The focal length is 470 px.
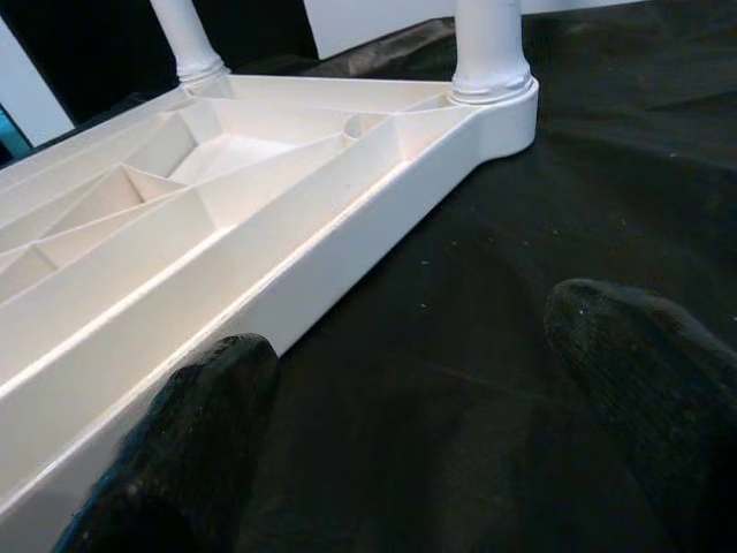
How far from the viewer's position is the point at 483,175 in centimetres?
26.8

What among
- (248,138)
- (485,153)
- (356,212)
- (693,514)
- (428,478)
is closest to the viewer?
(693,514)

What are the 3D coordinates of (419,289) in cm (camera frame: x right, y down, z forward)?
(2.2, 0.8, 20.7)

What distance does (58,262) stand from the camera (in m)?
0.244

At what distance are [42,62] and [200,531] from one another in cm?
105.7

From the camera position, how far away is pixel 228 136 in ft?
1.405

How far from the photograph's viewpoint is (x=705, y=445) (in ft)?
0.202

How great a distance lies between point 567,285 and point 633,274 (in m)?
0.108

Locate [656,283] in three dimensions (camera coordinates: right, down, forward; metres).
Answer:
(0.111, 0.005, 0.179)

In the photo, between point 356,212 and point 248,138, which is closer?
point 356,212

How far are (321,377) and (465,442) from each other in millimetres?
59

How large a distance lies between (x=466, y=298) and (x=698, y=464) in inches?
5.33

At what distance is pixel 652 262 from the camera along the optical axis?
0.622ft

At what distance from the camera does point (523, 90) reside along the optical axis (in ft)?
0.851

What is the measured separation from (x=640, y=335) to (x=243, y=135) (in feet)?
1.316

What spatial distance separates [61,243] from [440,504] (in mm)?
230

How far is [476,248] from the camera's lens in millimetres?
220

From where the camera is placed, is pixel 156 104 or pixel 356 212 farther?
pixel 156 104

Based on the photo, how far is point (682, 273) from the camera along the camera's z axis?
18.1cm

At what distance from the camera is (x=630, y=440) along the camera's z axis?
2.95 inches

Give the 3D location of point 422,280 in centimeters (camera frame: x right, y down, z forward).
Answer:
(2.4, 0.4, 21.1)

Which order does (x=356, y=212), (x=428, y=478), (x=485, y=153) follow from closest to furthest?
(x=428, y=478) → (x=356, y=212) → (x=485, y=153)

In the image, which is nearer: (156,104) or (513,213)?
(513,213)
